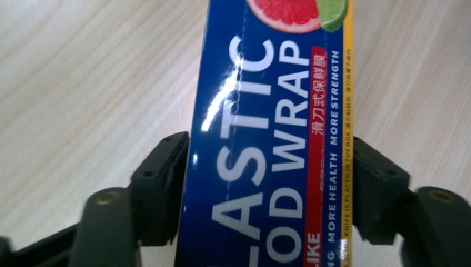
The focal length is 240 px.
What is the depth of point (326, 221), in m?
0.07
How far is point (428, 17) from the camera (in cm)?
15.3
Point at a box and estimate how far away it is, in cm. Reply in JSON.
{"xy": [267, 139], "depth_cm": 6.9}
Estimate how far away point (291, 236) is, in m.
0.07
